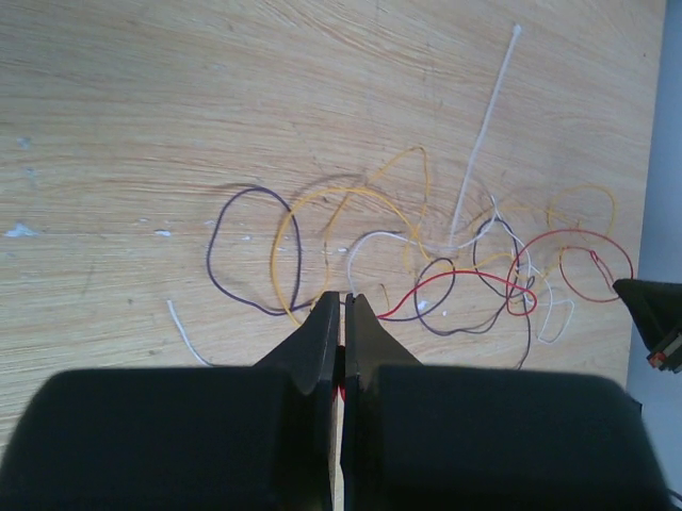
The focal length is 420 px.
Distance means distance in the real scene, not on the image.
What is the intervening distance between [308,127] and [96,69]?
0.429ft

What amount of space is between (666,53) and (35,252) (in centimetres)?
93.2

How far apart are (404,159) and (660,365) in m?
0.293

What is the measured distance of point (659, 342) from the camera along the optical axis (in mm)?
384

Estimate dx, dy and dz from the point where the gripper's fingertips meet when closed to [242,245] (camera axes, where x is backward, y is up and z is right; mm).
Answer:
(-123, 25, -58)

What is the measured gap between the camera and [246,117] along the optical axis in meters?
0.265

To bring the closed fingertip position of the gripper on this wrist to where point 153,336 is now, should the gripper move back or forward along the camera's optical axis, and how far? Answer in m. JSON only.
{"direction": "forward", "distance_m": 0.095}

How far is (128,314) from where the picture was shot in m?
0.235

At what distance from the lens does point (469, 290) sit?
0.422 meters

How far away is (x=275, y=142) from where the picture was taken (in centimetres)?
27.9

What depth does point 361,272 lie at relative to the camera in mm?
335

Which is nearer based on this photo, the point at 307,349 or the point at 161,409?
the point at 161,409

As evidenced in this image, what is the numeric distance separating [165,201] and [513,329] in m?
0.399

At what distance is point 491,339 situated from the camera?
0.456 metres

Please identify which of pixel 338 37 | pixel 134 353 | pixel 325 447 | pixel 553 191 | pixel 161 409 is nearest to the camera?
pixel 161 409

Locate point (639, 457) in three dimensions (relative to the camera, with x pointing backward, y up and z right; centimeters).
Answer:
(-3.0, -1.5, 2.2)

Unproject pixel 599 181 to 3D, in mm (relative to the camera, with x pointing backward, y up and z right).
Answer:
(-573, 104, 358)

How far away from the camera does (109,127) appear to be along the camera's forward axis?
22.1 cm

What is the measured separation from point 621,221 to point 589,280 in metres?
0.123

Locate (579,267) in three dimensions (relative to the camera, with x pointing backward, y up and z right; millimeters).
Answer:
(-563, -15, 323)

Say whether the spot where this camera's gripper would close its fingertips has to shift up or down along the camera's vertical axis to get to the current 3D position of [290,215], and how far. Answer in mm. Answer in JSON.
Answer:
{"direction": "up", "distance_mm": 46}

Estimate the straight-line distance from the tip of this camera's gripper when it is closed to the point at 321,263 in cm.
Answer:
16.2

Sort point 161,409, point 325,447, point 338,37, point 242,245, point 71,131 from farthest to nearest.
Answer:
1. point 338,37
2. point 242,245
3. point 71,131
4. point 325,447
5. point 161,409

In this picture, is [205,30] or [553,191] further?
[553,191]

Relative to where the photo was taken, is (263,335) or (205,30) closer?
(205,30)

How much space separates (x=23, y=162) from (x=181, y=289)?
0.332ft

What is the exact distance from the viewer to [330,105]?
30.3cm
